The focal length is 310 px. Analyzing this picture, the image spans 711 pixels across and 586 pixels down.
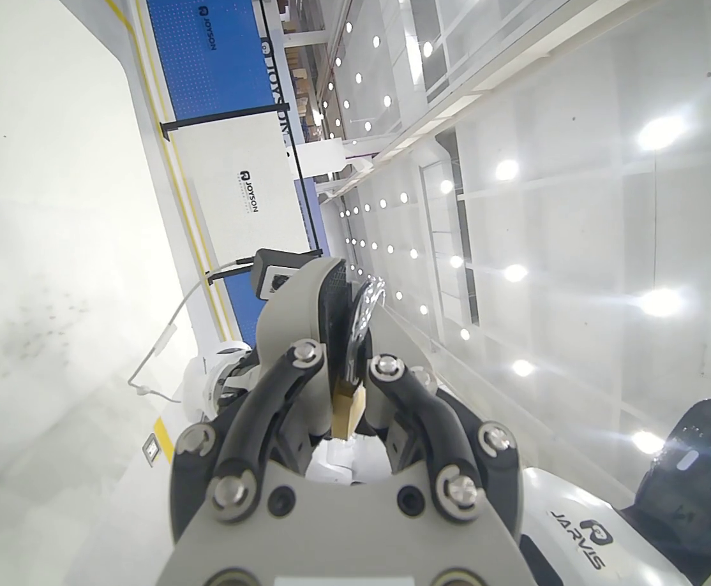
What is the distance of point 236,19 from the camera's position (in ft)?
8.278

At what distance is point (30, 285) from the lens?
25.7cm

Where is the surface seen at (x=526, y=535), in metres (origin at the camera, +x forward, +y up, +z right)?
(0.346, -0.289, 0.204)

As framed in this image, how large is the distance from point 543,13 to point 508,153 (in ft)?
5.275

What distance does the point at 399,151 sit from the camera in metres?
5.552

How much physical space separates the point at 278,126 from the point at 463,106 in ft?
9.769

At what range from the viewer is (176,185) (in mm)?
2713

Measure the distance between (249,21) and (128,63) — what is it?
44.20 inches

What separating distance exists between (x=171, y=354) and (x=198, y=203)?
9.057ft

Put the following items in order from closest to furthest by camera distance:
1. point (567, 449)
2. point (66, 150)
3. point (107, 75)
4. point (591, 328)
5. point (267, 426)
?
1. point (267, 426)
2. point (66, 150)
3. point (107, 75)
4. point (591, 328)
5. point (567, 449)

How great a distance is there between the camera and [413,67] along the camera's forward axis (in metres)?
4.607

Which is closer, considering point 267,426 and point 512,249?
point 267,426

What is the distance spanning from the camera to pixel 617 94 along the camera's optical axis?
3.080 m

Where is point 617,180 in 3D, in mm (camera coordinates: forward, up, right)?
(3305, 1282, 2979)

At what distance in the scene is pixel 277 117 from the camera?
9.233 ft

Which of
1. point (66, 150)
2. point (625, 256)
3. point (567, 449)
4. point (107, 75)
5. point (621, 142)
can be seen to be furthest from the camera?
point (567, 449)

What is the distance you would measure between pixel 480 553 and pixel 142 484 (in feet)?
1.531

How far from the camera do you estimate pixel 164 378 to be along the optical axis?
0.481 meters

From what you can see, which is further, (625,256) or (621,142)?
(625,256)

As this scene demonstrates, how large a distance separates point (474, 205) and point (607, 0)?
9.168ft

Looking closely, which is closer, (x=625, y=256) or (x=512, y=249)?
(x=625, y=256)

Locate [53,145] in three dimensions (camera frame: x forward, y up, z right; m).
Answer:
(0.314, 0.166, -0.340)

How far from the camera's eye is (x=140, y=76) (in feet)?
7.627
